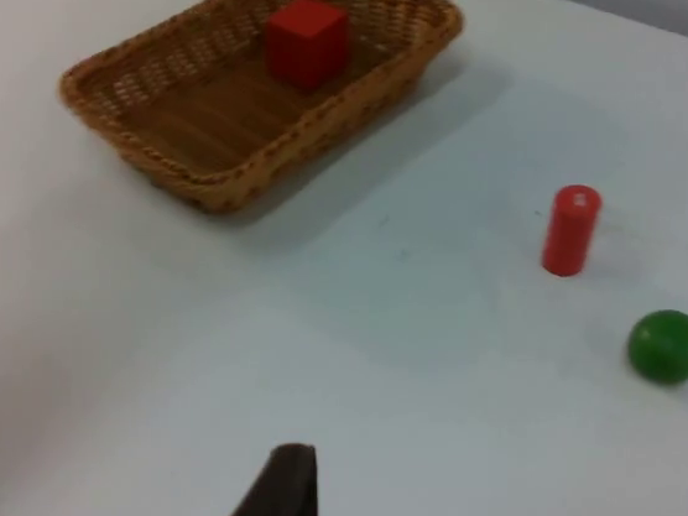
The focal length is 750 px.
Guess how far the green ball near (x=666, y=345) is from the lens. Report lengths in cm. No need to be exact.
42 cm
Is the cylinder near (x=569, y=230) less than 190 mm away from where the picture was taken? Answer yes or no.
no
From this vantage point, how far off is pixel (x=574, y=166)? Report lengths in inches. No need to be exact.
23 in
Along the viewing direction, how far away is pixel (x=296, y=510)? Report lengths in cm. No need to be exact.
9 cm
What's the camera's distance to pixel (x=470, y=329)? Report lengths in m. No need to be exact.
0.47 m
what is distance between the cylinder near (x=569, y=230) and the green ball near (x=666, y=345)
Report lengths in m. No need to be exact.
0.09 m
